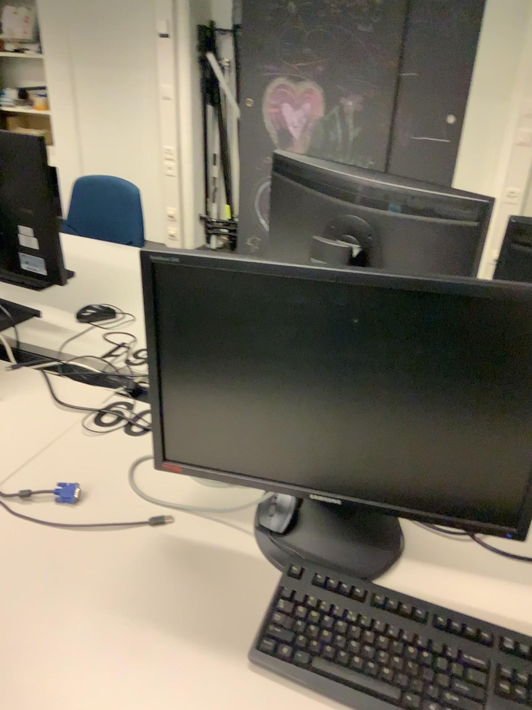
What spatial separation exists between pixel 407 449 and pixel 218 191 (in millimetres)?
3801

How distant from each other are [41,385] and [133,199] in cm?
116

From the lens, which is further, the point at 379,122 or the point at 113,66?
the point at 113,66

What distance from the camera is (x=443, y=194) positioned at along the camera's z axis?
1198mm

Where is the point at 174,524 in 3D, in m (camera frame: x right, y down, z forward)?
(-0.15, 0.30, 0.99)

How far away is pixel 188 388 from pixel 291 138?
10.9 feet

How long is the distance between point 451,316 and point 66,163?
444cm

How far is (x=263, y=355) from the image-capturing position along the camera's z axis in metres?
0.82

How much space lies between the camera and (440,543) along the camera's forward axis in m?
0.97

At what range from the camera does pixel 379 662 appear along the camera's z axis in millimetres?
751

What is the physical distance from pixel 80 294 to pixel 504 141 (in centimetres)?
260

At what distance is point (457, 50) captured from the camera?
3307 mm

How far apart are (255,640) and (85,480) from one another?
45 centimetres

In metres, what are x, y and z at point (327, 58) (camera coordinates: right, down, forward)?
(0.38, -1.75, 3.55)

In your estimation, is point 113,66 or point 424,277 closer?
point 424,277

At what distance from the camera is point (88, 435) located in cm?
119

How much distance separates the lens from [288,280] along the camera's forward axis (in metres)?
0.76

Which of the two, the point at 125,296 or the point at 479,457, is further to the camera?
the point at 125,296

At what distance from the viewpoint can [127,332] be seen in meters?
1.58

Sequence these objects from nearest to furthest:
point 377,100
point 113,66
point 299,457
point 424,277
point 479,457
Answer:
point 424,277 < point 479,457 < point 299,457 < point 377,100 < point 113,66

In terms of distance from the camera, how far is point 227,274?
78cm

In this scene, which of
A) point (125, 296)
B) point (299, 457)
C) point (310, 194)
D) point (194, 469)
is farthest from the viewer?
point (125, 296)

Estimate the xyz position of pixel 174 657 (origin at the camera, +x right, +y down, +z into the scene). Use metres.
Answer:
(-0.12, 0.41, 0.78)
